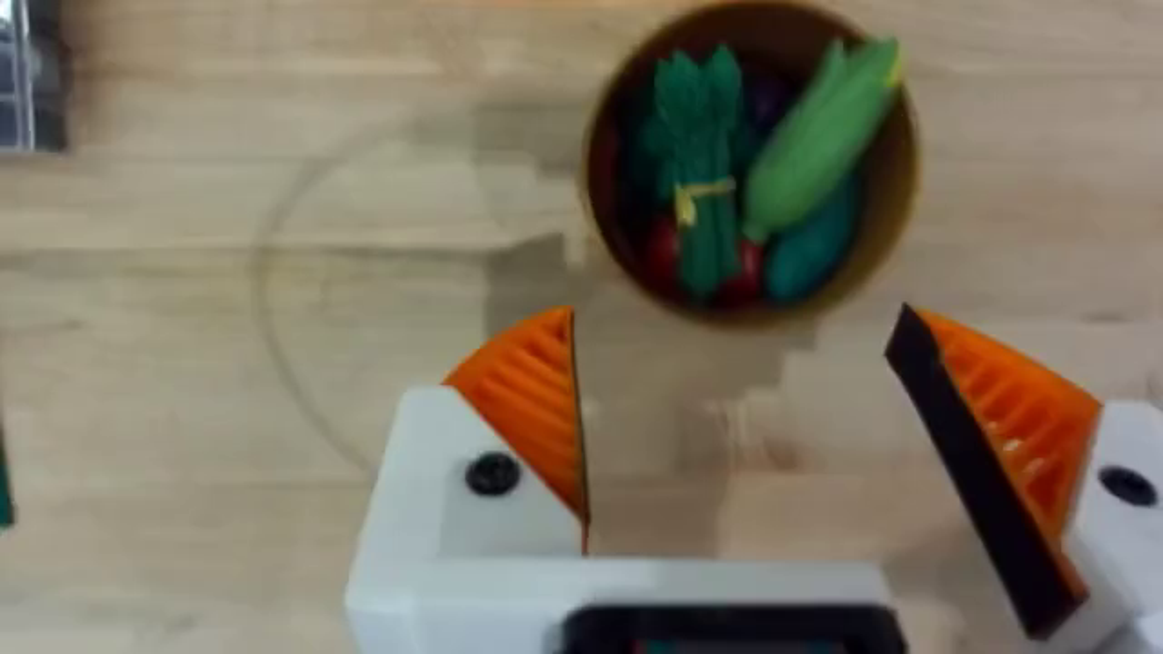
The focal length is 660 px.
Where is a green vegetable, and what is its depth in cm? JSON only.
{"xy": [825, 133], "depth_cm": 28.3}
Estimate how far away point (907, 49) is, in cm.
37.2
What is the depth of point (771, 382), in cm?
38.8
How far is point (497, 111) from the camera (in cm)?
36.9
